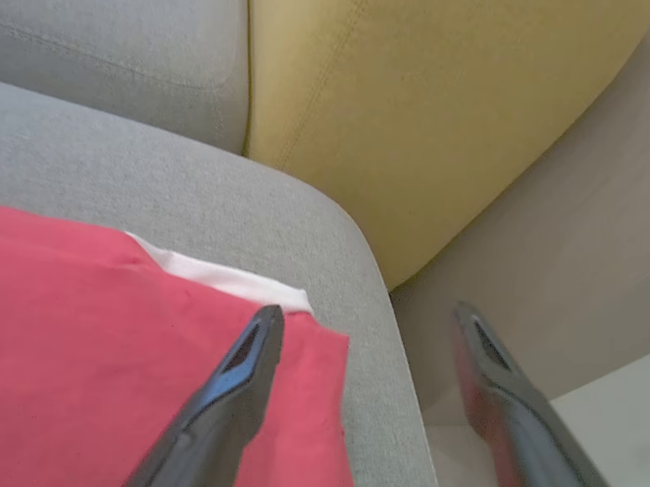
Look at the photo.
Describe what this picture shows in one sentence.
Two dark gripper fingers reach over a grey upholstered seat with a red cloth and a bit of white fabric on it, next to a yellow upholstered section.

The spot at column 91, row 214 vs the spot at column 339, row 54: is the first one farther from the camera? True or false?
False

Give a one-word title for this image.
Upholstery

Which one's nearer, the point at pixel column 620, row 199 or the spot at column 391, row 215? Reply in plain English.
Going with the point at pixel column 620, row 199.

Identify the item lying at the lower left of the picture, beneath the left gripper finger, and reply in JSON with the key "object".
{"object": "red cloth"}

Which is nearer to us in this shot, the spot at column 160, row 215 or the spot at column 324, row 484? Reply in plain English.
The spot at column 324, row 484, by the look of it.

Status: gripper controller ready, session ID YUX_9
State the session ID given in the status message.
Session ID YUX_9

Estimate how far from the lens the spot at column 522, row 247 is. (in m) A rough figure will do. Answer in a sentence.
The depth is 0.49 m.

